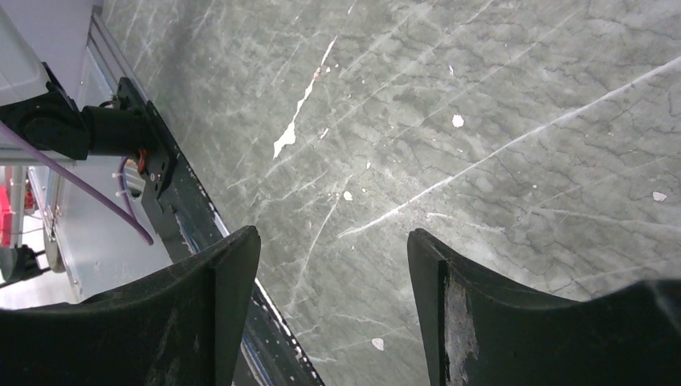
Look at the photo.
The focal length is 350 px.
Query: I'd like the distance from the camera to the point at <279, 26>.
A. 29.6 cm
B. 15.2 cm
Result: A. 29.6 cm
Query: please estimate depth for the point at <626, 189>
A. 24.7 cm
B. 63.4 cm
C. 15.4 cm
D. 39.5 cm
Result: C. 15.4 cm
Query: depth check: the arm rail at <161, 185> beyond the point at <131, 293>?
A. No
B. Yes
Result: B. Yes
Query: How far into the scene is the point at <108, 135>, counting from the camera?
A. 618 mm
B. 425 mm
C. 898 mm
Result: B. 425 mm
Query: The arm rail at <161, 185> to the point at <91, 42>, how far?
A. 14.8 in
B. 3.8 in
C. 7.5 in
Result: A. 14.8 in
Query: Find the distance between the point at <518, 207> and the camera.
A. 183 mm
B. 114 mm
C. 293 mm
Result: A. 183 mm
